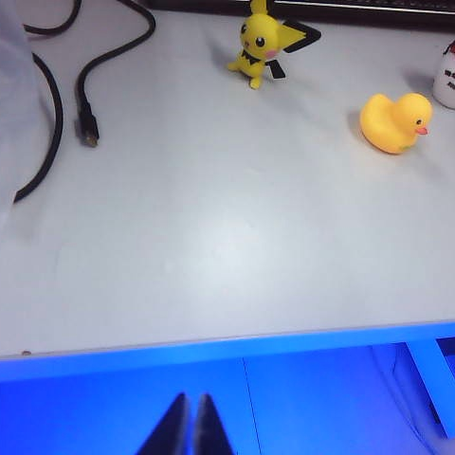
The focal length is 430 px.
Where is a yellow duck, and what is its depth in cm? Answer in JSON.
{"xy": [391, 123], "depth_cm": 31.9}
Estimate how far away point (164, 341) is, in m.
0.194
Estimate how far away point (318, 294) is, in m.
0.234
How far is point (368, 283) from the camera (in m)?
0.248
